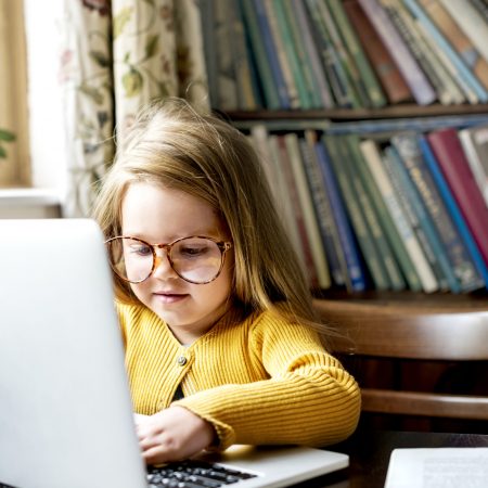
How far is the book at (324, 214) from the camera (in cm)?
204.7
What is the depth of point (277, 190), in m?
2.037
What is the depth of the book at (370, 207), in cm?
203.1
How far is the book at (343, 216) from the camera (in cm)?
203.9
